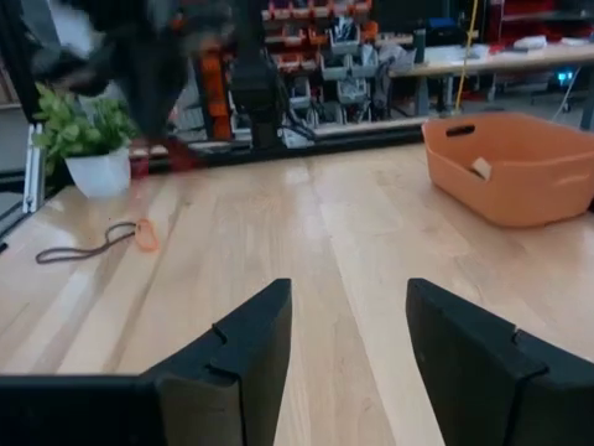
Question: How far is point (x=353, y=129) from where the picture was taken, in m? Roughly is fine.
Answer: 0.77 metres

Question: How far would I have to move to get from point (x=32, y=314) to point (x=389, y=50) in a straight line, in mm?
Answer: 2204 millimetres

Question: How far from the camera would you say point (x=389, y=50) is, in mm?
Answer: 2177 millimetres

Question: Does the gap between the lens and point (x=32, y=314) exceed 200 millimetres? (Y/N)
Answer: Y

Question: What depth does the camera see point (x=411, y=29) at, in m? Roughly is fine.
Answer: 2.51 metres

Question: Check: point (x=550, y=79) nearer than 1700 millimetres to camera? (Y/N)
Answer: N

